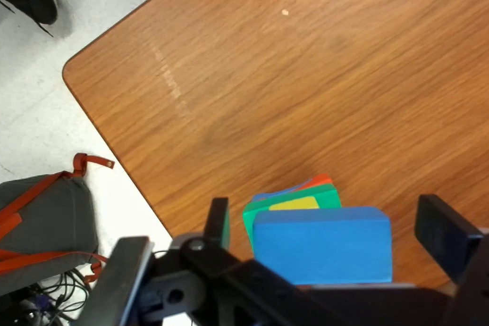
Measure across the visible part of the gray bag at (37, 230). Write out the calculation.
True span ≈ 27.5 cm
Edges: (21, 179), (51, 276)
Span in the image = √((51 - 21)² + (276 - 179)²) = 102 px
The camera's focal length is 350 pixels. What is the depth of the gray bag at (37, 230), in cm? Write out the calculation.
Depth = focal length · true span / span in the image = 350 · 27.5 / 102 = 94.4 cm
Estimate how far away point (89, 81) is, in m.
0.294
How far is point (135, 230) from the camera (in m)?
1.060
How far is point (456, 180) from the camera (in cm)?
28.8
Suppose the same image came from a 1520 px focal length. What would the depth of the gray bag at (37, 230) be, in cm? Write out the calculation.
Depth = focal length · true span / span in the image = 1520 · 27.5 / 102 = 409.8 cm
